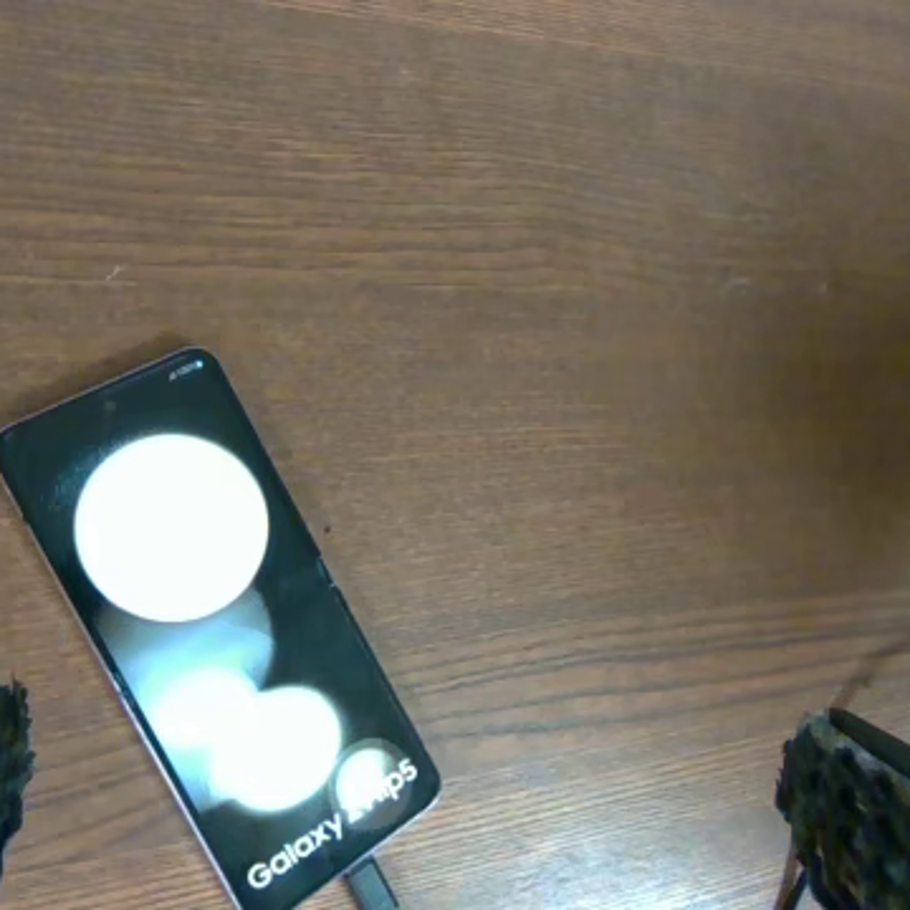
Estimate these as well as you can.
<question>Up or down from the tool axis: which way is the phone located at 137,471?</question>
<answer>Move the gripper down.</answer>
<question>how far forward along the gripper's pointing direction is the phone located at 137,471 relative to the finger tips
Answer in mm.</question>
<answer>About 148 millimetres.</answer>
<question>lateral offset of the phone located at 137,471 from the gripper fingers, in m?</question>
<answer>It's 0.085 metres to the left.</answer>
